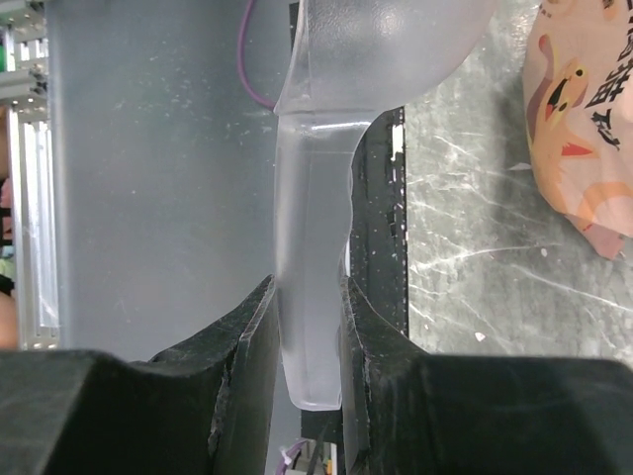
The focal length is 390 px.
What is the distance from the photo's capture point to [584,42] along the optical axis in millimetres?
265

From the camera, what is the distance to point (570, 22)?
0.272 meters

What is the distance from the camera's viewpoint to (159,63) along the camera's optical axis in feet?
1.641

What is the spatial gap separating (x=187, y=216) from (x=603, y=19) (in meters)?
0.446

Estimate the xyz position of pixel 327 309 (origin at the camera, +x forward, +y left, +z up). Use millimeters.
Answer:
(130, -1, -25)

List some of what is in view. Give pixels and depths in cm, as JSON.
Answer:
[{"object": "orange-pink pouch", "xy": [584, 139], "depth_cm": 24.8}, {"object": "translucent scoop", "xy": [309, 298], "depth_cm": 13.0}]

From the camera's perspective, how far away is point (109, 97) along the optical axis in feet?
1.725

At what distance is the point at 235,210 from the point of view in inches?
18.70

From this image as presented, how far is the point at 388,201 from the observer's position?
42.5 cm

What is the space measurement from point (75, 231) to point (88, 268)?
5.8cm

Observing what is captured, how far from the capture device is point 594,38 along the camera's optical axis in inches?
9.99

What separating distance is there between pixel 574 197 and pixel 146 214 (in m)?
0.478

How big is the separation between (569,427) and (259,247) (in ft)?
1.471

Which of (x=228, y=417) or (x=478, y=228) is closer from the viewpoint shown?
(x=228, y=417)

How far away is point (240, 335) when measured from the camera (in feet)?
0.284

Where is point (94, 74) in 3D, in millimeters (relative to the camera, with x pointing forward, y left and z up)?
(532, 318, 223)

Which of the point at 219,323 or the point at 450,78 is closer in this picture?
the point at 219,323
